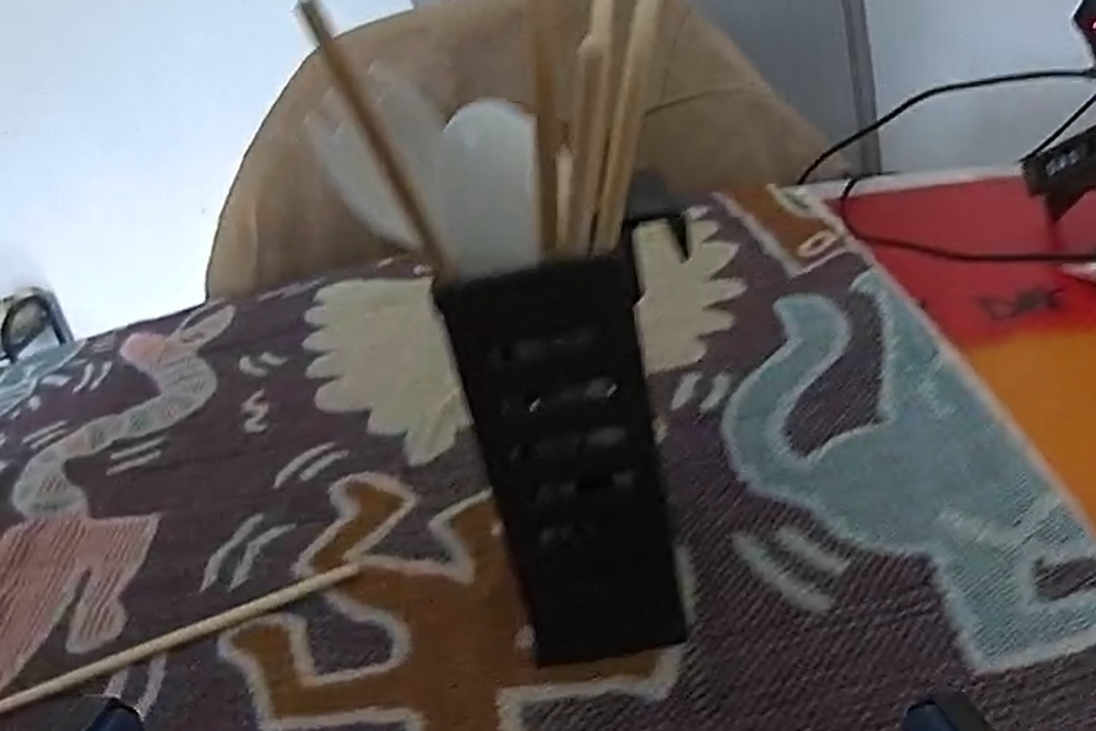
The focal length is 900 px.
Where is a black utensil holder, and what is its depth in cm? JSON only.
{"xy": [543, 345], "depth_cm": 20.8}
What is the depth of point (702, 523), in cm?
30.1
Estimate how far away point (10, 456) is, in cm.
48.8
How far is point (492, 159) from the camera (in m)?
0.189
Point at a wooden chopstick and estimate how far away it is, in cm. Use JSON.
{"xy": [326, 579], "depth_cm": 31.6}
